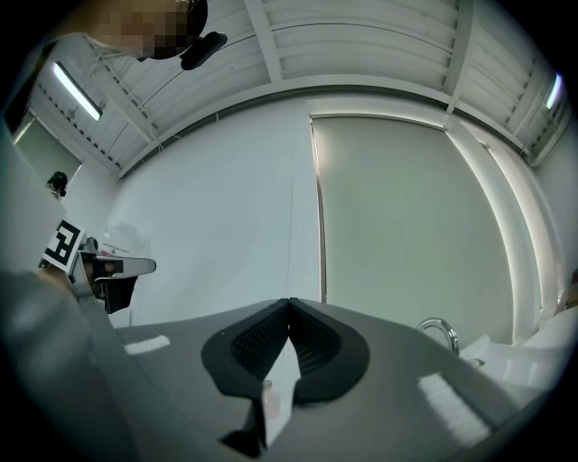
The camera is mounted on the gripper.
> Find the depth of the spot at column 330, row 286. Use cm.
53.0 cm.
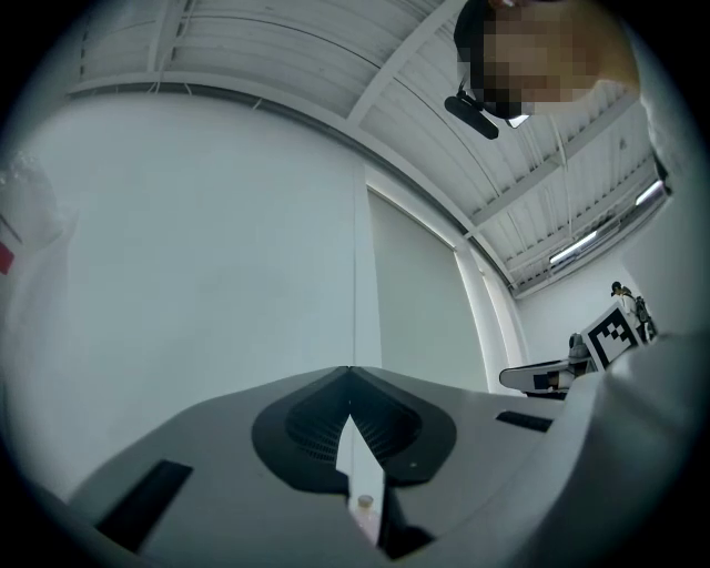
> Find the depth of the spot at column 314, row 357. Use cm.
36.4 cm.
